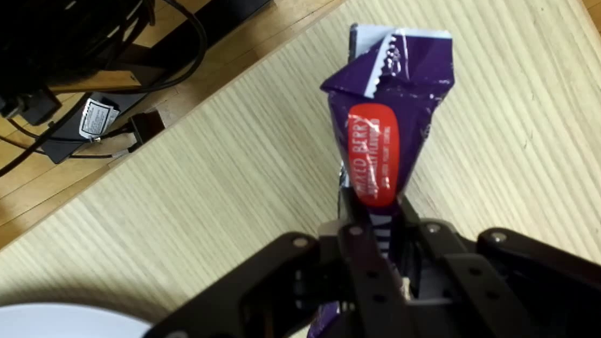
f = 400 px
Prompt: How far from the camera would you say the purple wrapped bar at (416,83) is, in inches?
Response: About 5.2 inches

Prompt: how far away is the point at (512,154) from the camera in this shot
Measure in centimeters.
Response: About 21.6 centimeters

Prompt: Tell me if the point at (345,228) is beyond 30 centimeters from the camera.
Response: No

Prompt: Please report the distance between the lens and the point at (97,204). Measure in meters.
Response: About 0.226 meters

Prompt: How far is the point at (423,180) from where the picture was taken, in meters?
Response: About 0.219 meters

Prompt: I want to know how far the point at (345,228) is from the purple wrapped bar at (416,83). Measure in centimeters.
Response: About 5.4 centimeters

